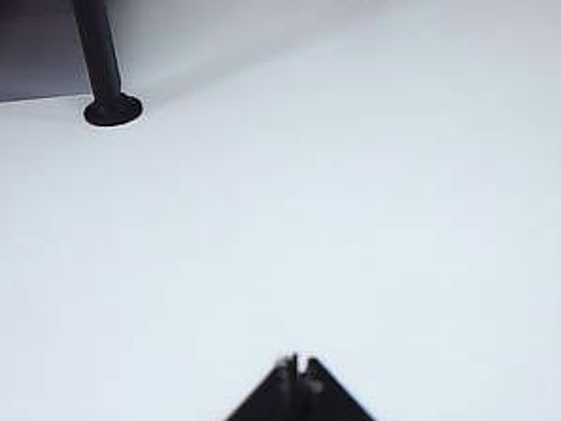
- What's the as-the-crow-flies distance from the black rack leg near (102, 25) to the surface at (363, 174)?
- approximately 140 mm
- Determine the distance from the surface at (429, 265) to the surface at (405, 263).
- approximately 9 mm
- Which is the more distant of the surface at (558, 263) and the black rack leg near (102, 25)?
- the black rack leg near (102, 25)
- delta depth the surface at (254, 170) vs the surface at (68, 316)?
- approximately 69 mm
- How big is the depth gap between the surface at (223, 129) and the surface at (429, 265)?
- approximately 95 mm
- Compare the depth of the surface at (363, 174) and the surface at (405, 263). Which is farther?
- the surface at (363, 174)
